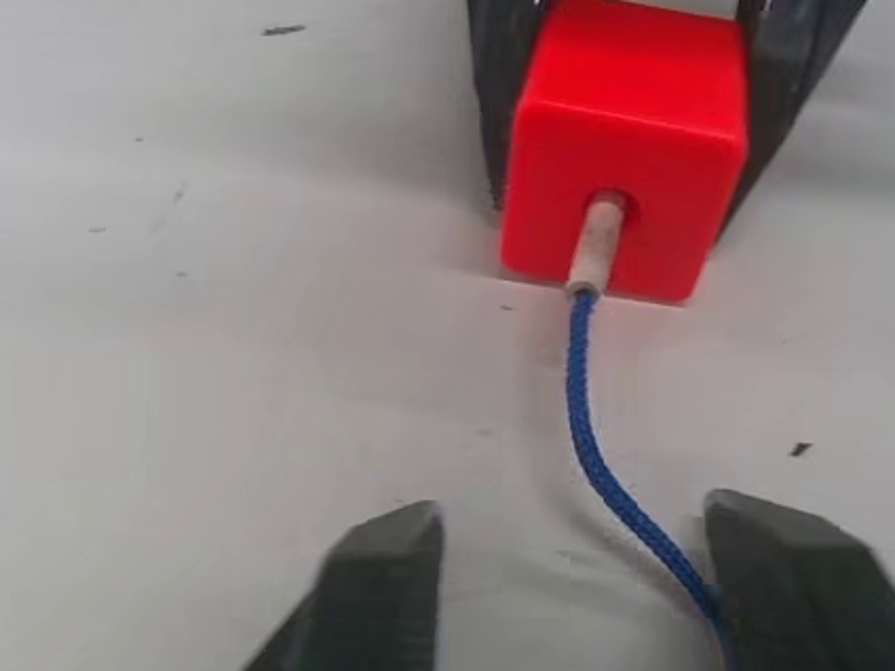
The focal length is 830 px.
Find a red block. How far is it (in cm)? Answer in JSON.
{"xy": [632, 106], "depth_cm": 9.9}
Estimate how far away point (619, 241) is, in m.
0.112
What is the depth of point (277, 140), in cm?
13.5
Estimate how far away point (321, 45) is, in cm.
14.9
